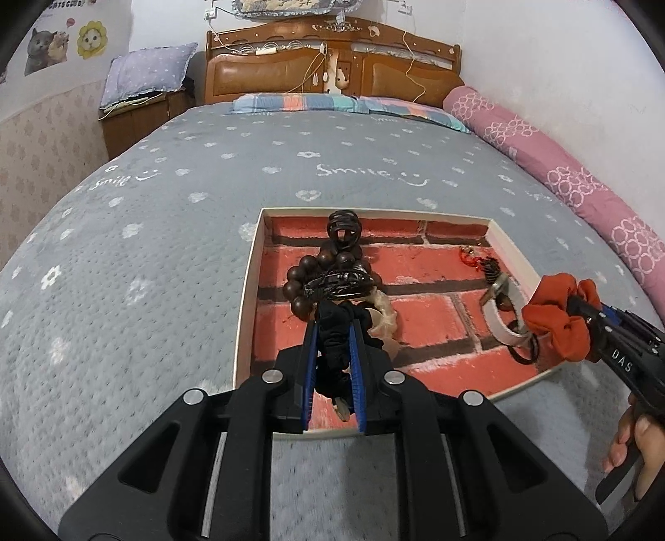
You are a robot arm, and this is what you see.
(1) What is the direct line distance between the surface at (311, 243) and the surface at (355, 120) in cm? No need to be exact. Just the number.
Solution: 89
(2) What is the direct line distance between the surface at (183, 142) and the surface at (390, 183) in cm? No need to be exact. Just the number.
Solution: 65
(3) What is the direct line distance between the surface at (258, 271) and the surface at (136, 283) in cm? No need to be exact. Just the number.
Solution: 15
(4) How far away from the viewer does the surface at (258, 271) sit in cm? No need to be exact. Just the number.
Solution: 25
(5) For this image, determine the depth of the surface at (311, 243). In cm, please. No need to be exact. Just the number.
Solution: 30
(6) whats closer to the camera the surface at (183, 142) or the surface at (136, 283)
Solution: surface at (136, 283)
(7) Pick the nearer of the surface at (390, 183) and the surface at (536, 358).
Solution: surface at (536, 358)
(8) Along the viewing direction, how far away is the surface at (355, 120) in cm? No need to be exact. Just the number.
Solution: 96
